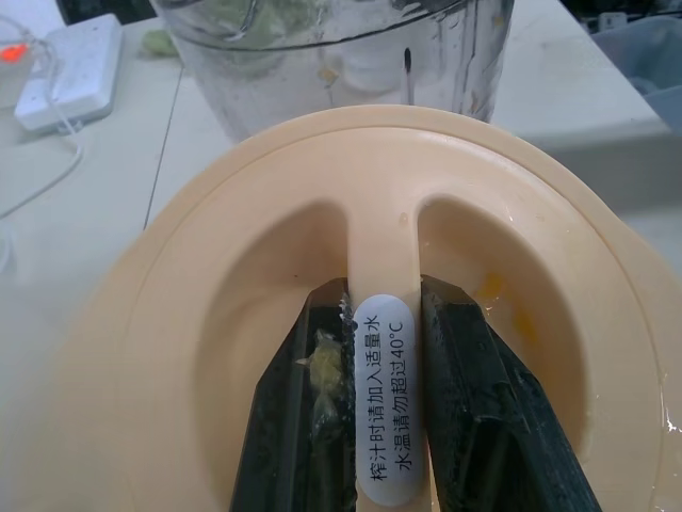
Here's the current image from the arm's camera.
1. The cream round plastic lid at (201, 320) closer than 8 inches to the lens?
Yes.
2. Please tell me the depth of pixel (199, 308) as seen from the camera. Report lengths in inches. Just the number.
3.6
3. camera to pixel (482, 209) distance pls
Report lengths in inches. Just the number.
3.8
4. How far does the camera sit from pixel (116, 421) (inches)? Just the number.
3.2
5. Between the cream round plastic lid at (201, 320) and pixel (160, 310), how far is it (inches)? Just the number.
0.4
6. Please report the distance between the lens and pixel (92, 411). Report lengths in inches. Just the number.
3.3
